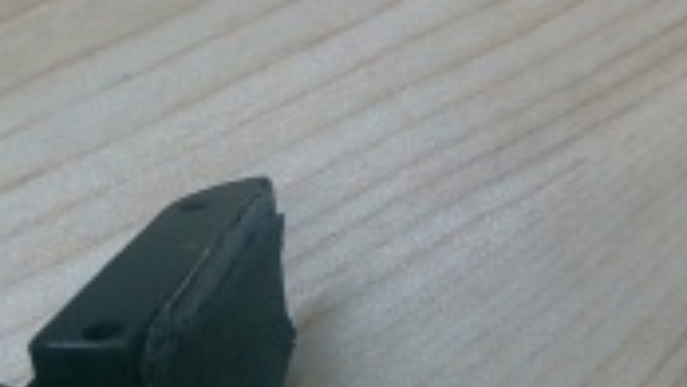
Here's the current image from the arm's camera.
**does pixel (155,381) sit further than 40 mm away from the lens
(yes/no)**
yes

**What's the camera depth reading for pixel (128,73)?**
about 133 mm

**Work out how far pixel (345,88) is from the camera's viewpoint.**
about 126 mm

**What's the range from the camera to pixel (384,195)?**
about 116 mm

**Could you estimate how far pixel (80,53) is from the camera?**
about 136 mm

